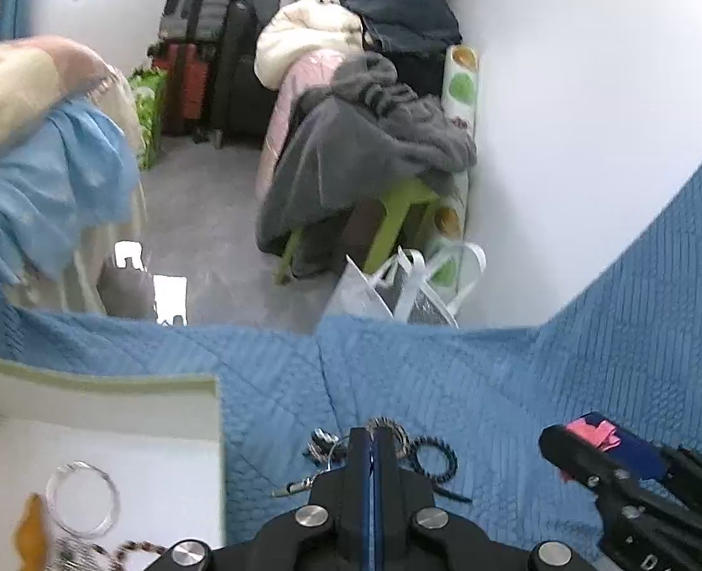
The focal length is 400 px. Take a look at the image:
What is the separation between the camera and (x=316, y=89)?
869 millimetres

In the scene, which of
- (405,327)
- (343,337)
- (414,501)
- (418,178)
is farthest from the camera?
(418,178)

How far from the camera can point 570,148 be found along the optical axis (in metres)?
0.67

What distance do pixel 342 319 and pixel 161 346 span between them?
0.686ft

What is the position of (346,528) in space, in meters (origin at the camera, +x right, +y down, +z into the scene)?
(-0.001, 0.050, 0.071)

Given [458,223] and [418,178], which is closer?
[418,178]

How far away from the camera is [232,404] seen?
347mm

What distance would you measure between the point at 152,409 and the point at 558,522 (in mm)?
439

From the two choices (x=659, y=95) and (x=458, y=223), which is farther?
(x=458, y=223)

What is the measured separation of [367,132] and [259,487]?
0.65m

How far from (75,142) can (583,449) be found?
67.8cm

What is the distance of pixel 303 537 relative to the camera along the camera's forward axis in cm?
6.6

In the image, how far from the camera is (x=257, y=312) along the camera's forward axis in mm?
992

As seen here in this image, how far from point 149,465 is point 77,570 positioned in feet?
0.39

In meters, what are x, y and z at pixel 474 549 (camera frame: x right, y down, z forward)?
(0.024, 0.050, 0.061)

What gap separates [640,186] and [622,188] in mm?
41

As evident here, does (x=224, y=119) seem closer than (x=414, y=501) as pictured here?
No

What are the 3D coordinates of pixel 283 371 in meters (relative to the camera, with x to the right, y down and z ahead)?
(-0.070, 0.087, 0.390)

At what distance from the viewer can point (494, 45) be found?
908 mm

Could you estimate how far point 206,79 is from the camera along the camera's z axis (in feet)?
4.48

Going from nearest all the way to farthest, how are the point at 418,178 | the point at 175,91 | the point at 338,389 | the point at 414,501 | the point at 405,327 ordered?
the point at 414,501, the point at 338,389, the point at 405,327, the point at 418,178, the point at 175,91

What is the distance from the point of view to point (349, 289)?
76.9cm

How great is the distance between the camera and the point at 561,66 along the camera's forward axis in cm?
67.6
